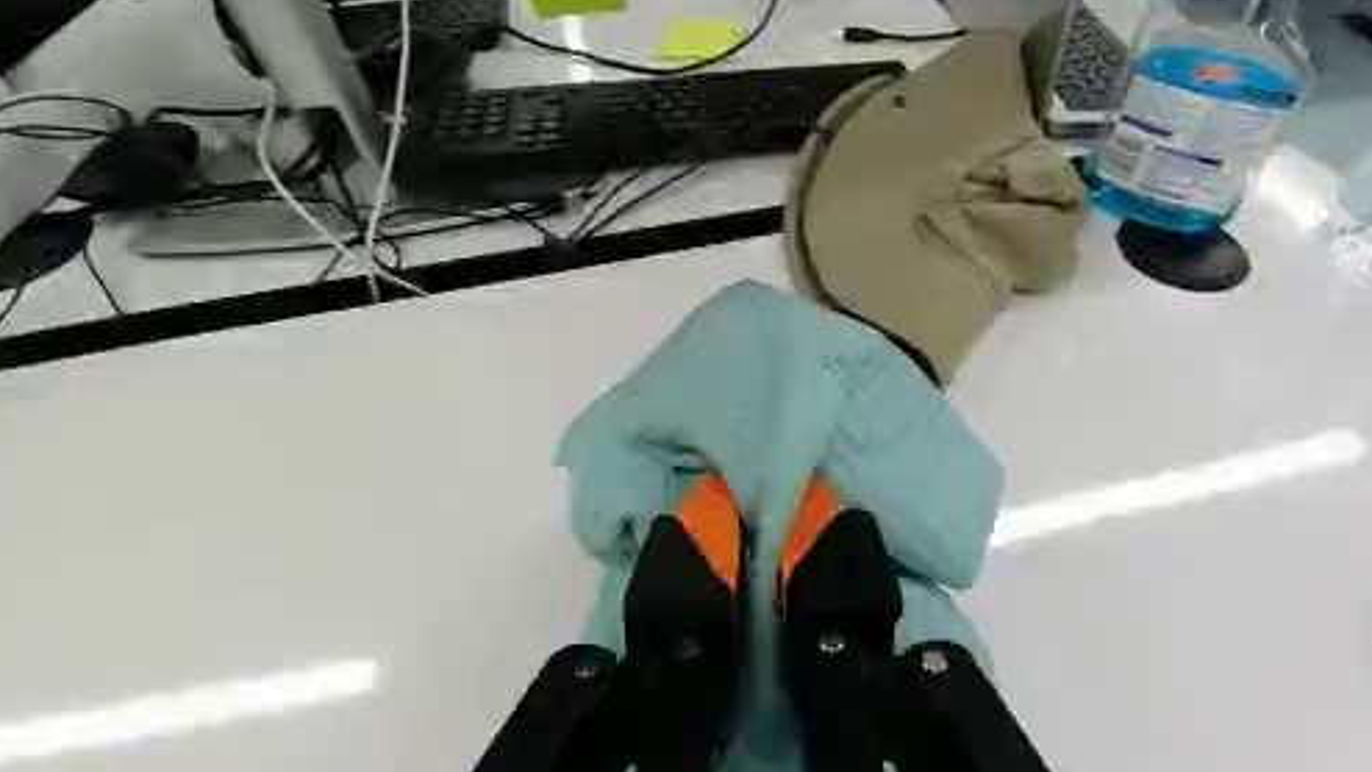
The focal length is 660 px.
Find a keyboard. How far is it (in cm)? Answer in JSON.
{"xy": [515, 145], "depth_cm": 49.9}
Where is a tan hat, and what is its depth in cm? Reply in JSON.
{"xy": [934, 204], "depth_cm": 46.1}
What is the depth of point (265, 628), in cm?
30.8
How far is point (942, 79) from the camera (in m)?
0.533
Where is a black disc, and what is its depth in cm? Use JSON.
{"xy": [1181, 259], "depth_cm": 47.1}
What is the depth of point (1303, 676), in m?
0.294
